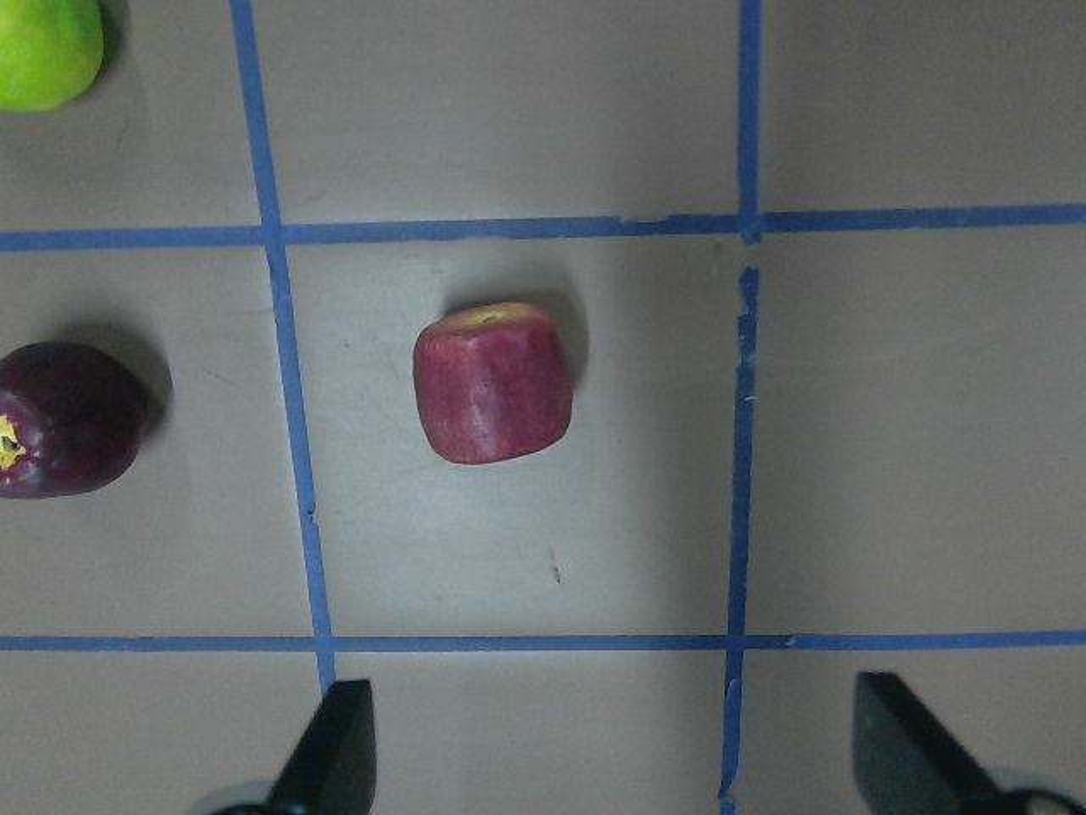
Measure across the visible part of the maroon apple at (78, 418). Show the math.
Actual size ≈ 7.4 cm
Endpoints: (78, 343), (78, 493)
Apparent size = 493 − 343 = 150 px
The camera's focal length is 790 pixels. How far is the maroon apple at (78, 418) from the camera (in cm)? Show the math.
Distance from the camera = focal length × actual size ÷ apparent size = 790 × 7.4 ÷ 150 = 39.0 cm
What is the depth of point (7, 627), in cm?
46.6
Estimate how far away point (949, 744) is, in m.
0.12
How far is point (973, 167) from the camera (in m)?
0.38
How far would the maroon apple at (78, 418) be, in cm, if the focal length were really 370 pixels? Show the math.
Distance from the camera = focal length × actual size ÷ apparent size = 370 × 7.4 ÷ 150 = 18.3 cm
